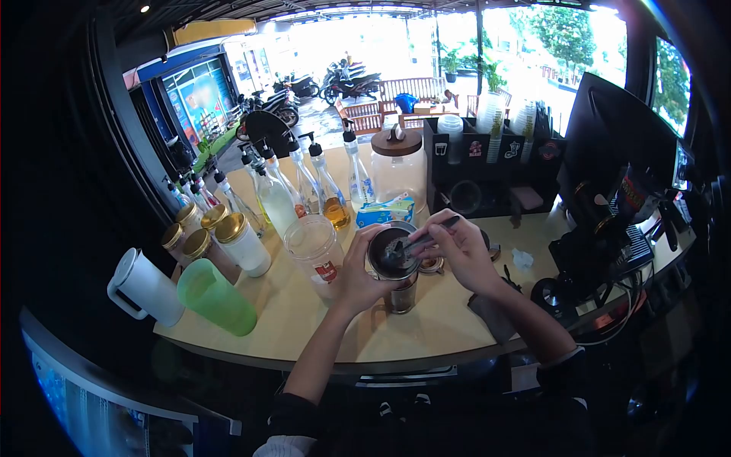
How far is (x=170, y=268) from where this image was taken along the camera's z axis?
1.945ft

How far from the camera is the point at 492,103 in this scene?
1.435ft

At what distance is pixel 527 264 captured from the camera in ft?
1.580

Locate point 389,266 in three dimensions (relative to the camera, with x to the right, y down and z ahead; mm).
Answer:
(30, 47, 356)

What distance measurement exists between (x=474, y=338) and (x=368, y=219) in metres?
0.365

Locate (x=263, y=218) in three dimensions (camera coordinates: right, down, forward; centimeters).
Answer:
(-34.6, -5.4, 70.2)

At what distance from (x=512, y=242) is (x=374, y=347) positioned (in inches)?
17.38

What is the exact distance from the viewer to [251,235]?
0.512 meters

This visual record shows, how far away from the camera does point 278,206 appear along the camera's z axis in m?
0.530

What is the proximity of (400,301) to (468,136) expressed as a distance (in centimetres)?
39.6

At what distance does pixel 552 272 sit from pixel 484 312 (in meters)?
0.236

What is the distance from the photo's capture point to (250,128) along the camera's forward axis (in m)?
1.130

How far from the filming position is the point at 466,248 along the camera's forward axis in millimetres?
260

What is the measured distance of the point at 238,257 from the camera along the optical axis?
51.5 cm

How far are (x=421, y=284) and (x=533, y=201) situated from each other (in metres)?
0.419

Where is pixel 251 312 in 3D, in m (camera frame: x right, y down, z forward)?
(-0.280, 0.180, 0.479)

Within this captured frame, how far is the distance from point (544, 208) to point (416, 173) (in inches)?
16.63

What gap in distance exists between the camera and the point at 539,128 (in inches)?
17.50
